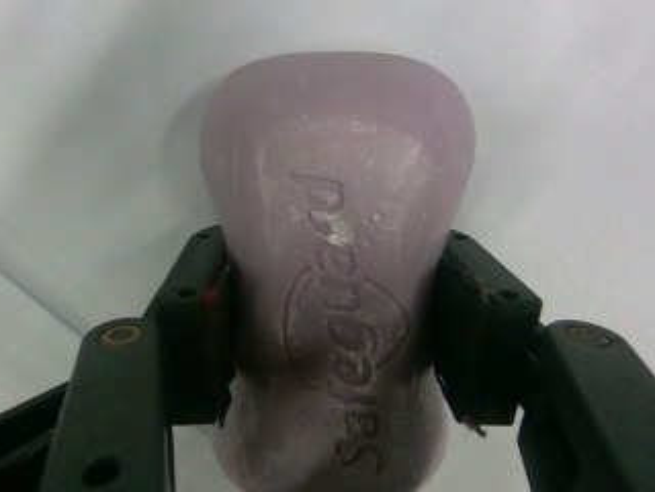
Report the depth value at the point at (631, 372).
~0.064 m

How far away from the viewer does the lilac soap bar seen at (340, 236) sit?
~0.069 m

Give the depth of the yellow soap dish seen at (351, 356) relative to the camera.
The camera can't see the yellow soap dish from here.

